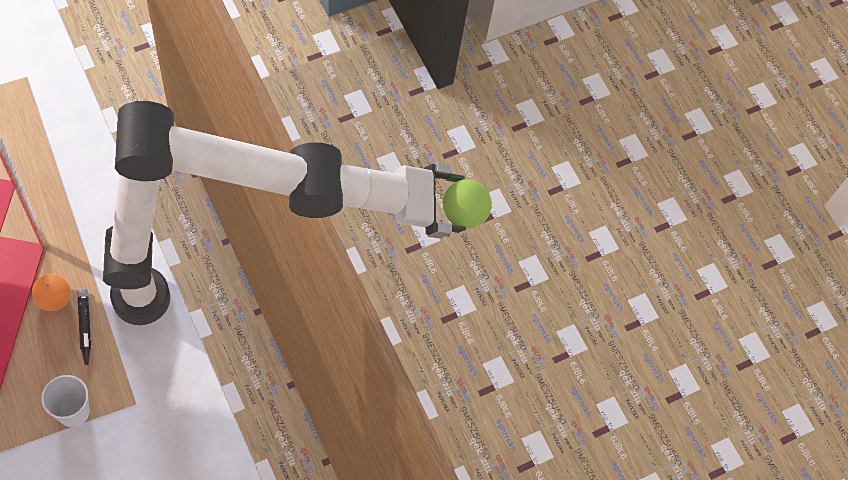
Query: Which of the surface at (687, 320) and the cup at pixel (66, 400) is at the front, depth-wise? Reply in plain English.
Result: Should be the cup at pixel (66, 400).
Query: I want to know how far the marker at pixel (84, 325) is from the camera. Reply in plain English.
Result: Estimated at 2.1 m.
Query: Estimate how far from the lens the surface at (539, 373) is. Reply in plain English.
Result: That's 3.1 m.
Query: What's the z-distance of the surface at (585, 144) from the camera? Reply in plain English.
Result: Estimated at 3.4 m.
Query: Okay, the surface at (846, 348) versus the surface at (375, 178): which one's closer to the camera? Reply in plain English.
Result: Should be the surface at (375, 178).
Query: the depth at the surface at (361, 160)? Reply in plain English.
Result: Approximately 3.3 m.
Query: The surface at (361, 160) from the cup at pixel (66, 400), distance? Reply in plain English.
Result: Around 1.4 m.
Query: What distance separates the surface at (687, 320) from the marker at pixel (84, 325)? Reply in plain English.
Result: Looks like 1.6 m.
